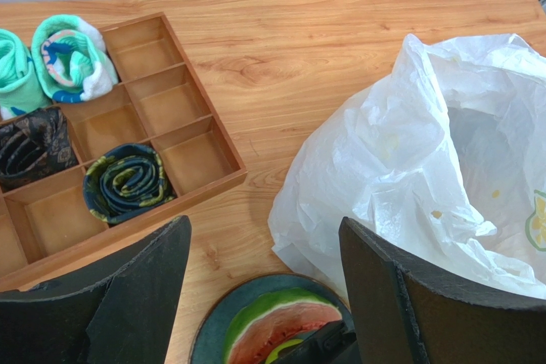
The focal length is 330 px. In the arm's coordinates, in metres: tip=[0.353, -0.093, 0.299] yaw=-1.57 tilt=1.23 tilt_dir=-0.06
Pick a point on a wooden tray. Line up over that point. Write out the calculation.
Wooden tray: pixel (15, 233)
Going straight down, the gripper lands at: (226, 275)
Gap right in the image ≈ -0.229 m
Gap up in the image ≈ 0.034 m
Image right, in the arm's axes = (cos(yaw), sin(yaw)) = (cos(-1.57), sin(-1.57)) = (0.001, -1.000)
Image up, in the arm's axes = (-sin(yaw), cos(yaw)) = (1.000, 0.001)
Move = gap right × image right + gap up × image up = -0.229 × (0.001, -1.000) + 0.034 × (1.000, 0.001) = (0.034, 0.229) m
Target = tip + move = (0.353, -0.093) + (0.034, 0.229) = (0.387, 0.136) m
Length of the move = √(0.034² + 0.229²) = 0.232 m
Already lined up (within 0.02 m)? 0.232 ≥ 0.02, so no
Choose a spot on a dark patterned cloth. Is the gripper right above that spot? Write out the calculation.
Dark patterned cloth: pixel (27, 153)
Going straight down, the gripper lands at: (226, 275)
Gap right in the image ≈ -0.231 m
Gap up in the image ≈ 0.120 m
Image right, in the arm's axes = (cos(yaw), sin(yaw)) = (cos(-1.57), sin(-1.57)) = (0.001, -1.000)
Image up, in the arm's axes = (-sin(yaw), cos(yaw)) = (1.000, 0.001)
Move = gap right × image right + gap up × image up = -0.231 × (0.001, -1.000) + 0.120 × (1.000, 0.001) = (0.120, 0.231) m
Target = tip + move = (0.353, -0.093) + (0.120, 0.231) = (0.473, 0.138) m
Length of the move = √(0.120² + 0.231²) = 0.260 m
Lined up (within 0.02 m)? 0.260 ≥ 0.02, so no
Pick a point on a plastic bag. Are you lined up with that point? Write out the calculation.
Plastic bag: pixel (442, 158)
Going straight down, the gripper lands at: (226, 275)
Gap right in the image ≈ 0.156 m
Gap up in the image ≈ 0.078 m
Image right, in the arm's axes = (cos(yaw), sin(yaw)) = (cos(-1.57), sin(-1.57)) = (0.001, -1.000)
Image up, in the arm's axes = (-sin(yaw), cos(yaw)) = (1.000, 0.001)
Move = gap right × image right + gap up × image up = 0.156 × (0.001, -1.000) + 0.078 × (1.000, 0.001) = (0.078, -0.156) m
Target = tip + move = (0.353, -0.093) + (0.078, -0.156) = (0.431, -0.249) m
Length of the move = √(0.078² + (-0.156)²) = 0.174 m
Lined up (within 0.02 m)? 0.174 ≥ 0.02, so no
